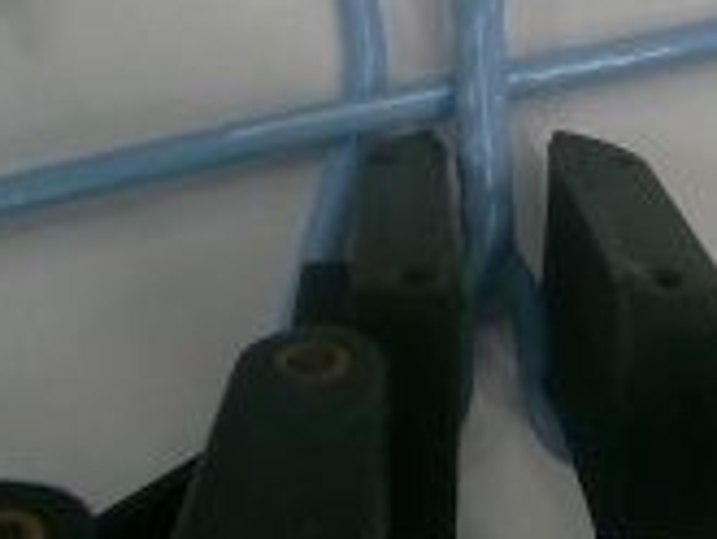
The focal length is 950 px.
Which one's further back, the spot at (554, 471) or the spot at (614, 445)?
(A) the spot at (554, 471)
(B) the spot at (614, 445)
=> (A)
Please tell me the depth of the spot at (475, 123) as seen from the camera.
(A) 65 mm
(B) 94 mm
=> (B)
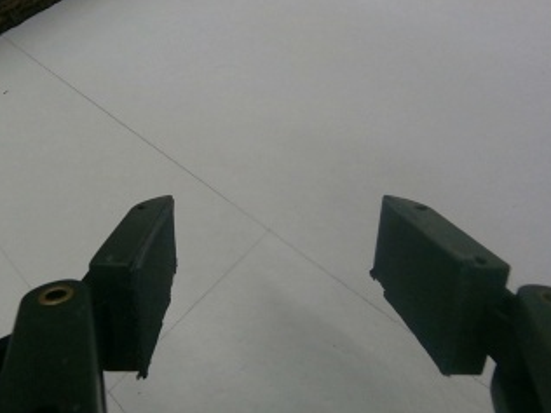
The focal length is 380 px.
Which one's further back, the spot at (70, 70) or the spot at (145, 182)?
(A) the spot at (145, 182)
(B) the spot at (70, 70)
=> (B)
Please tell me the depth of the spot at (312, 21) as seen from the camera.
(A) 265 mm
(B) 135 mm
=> (A)
